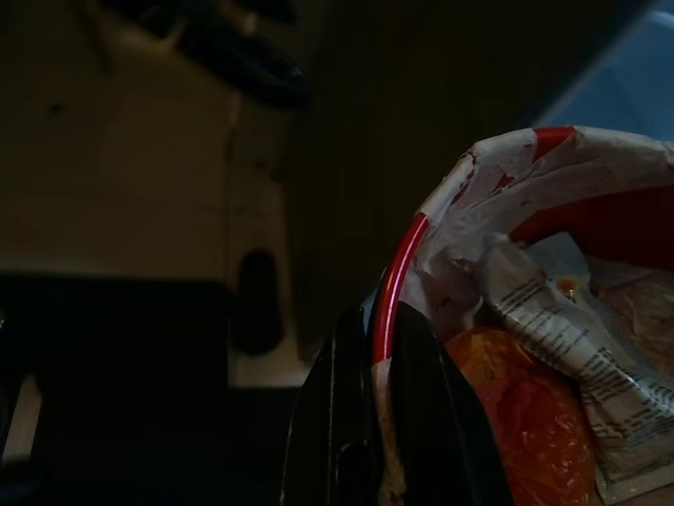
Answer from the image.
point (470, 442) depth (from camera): 6.5 centimeters
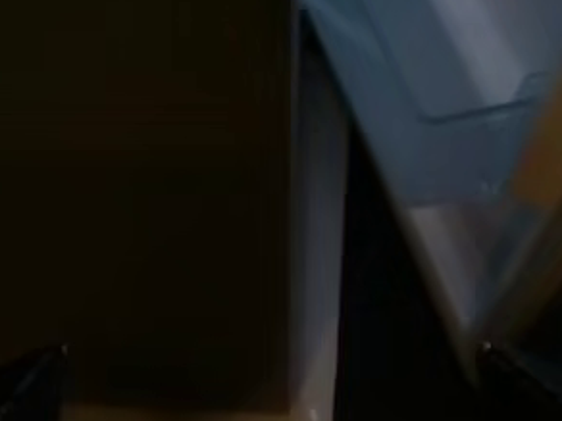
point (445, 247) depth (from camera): 73.8 centimeters
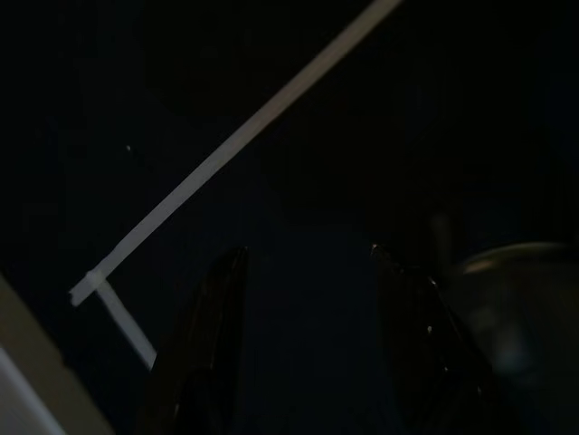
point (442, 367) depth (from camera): 6.9 centimeters
